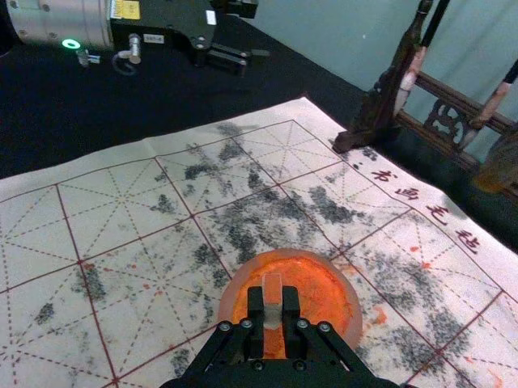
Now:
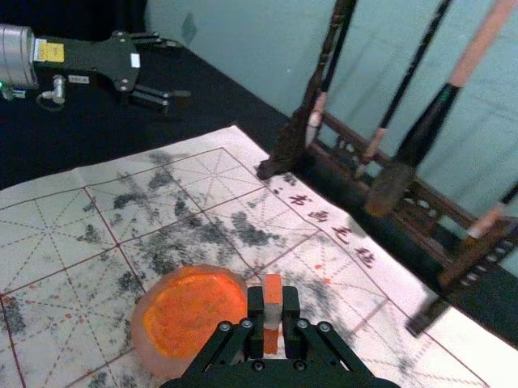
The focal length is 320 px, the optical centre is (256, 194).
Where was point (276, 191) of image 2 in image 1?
[356, 166]
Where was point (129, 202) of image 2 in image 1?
[200, 173]
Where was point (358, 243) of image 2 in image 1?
[459, 225]
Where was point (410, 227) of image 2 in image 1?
out of view
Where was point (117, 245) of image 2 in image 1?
[191, 216]
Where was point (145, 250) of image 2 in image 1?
[220, 223]
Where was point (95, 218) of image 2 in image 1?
[167, 188]
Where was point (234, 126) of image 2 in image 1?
[304, 98]
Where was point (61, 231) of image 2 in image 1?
[134, 200]
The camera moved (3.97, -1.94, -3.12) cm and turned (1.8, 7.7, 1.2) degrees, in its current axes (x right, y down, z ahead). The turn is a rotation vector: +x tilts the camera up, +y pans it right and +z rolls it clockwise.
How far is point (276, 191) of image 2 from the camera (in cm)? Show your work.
In image 1: (356, 166)
Lens distortion: small
With the camera's turn undone = (356, 166) rotated by (-1.8, -7.7, -1.2) degrees = (310, 175)
Parallax in x = 310 - 276 = 34 px
Pixels from centre = 310 - 256 = 54 px
Depth = (focal length * move right - pixels from centre * move ahead) / parallax = (320 * 3.97 - 54 * (-3.12)) / 34 = (1270.4 - (-168.48)) / 34 = 1438.88 / 34 = 42.3 cm
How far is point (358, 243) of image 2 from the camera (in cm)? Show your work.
In image 1: (459, 225)
Lens distortion: small
With the camera's turn undone = (459, 225) rotated by (-1.8, -7.7, -1.2) degrees = (404, 229)
Parallax in x = 404 - 358 = 46 px
Pixels from centre = 404 - 256 = 148 px
Depth = (focal length * move right - pixels from centre * move ahead) / parallax = (320 * 3.97 - 148 * (-3.12)) / 46 = (1270.4 - (-461.76)) / 46 = 1732.16 / 46 = 37.7 cm
